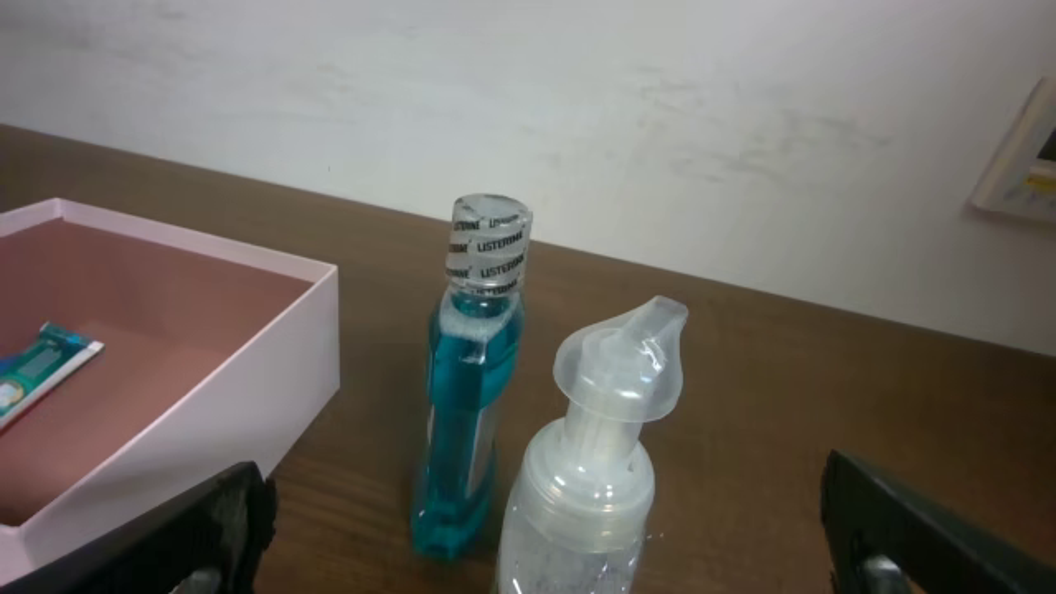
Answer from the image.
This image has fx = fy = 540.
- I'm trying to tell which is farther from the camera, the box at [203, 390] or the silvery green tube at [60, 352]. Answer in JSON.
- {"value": "silvery green tube"}
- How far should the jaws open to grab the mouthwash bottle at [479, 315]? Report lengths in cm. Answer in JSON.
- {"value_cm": 3.2}
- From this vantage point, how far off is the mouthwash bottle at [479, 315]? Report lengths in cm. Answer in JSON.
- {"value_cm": 20.9}
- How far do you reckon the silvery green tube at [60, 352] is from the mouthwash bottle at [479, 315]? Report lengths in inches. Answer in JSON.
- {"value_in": 11.5}
